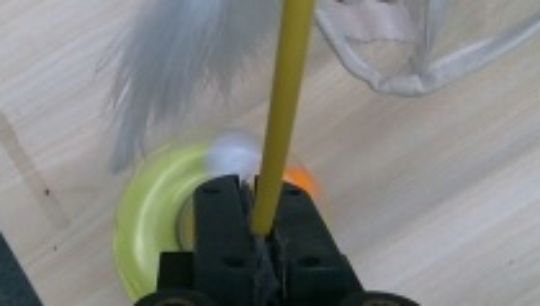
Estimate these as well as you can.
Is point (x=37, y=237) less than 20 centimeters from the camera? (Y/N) N.
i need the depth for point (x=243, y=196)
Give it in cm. About 13.0 centimeters.
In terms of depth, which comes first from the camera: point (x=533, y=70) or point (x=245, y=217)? Point (x=245, y=217).
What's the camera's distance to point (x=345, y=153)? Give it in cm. About 31.7 centimeters.
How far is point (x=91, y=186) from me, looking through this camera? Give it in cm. About 30.5 centimeters.
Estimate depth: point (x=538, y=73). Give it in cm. About 32.8 centimeters.
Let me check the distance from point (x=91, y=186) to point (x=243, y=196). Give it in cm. About 19.9 centimeters.
